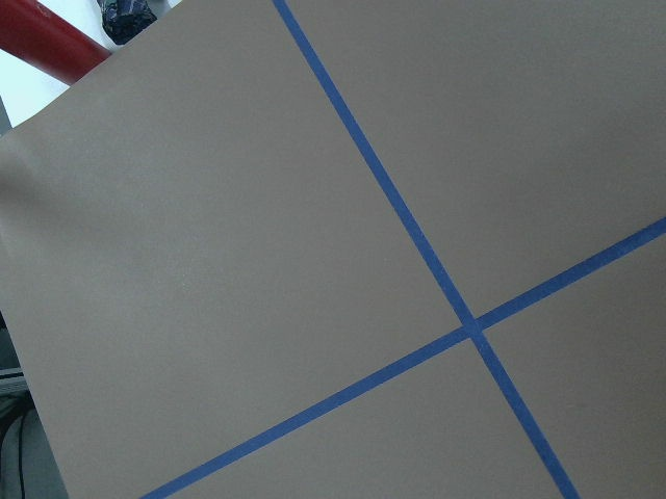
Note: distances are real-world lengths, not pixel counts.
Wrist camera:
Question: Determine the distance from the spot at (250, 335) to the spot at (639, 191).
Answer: Around 32.1 centimeters

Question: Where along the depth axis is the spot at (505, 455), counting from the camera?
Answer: Around 35.3 centimeters

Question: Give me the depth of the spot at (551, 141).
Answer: Around 36.6 centimeters

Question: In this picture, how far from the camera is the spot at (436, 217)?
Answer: Around 38.4 centimeters

